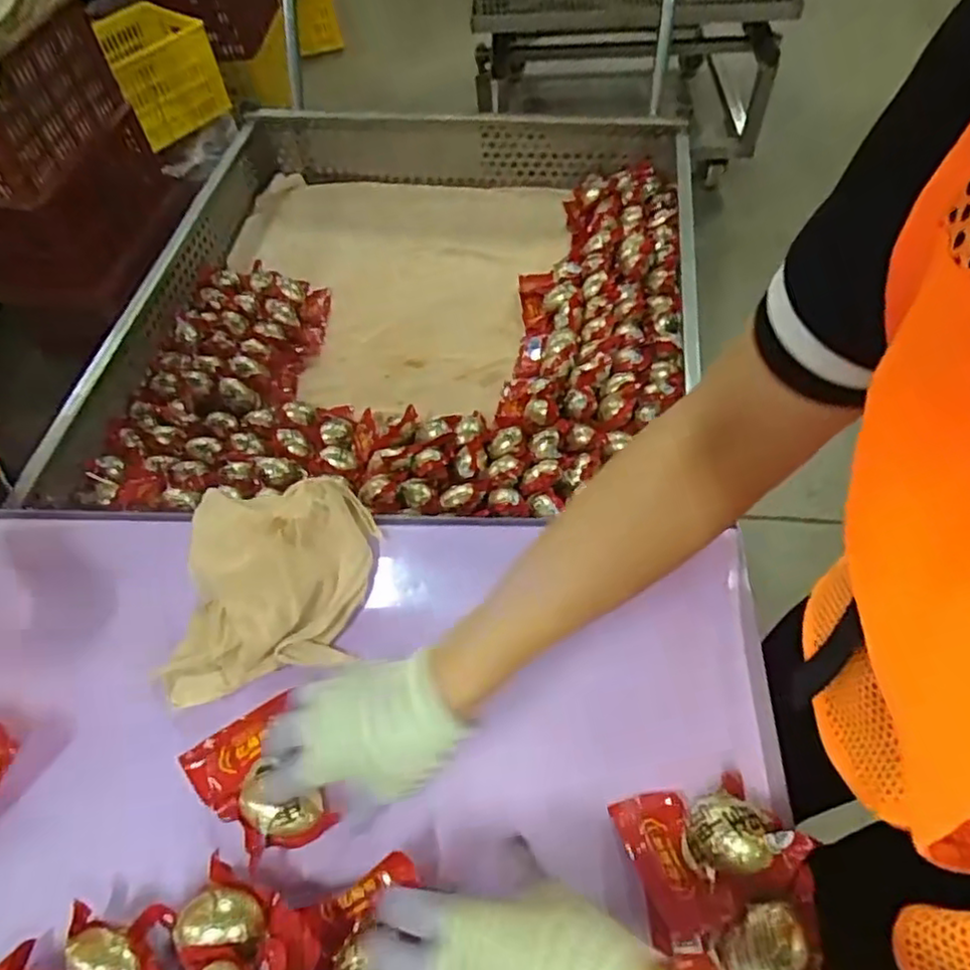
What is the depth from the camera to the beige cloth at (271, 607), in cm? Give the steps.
Edge pixels: (213, 488), (211, 702)
Actual size across the view ≈ 18.2 cm
Size in the image = sqrt((213 - 211)^2 + (702 - 488)^2) = 214 px
Focal length ≈ 670 px
Distance from the camera = focal length * actual size / size in the image = 670 * 18.2 / 214 = 57.0 cm
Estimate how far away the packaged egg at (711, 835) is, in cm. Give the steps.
Edge pixels: (622, 843), (813, 843)
Actual size across the view ≈ 12.9 cm
Size in the image = 813 - 622 = 191 px
Distance from the camera = focal length * actual size / size in the image = 670 * 12.9 / 191 = 45.3 cm
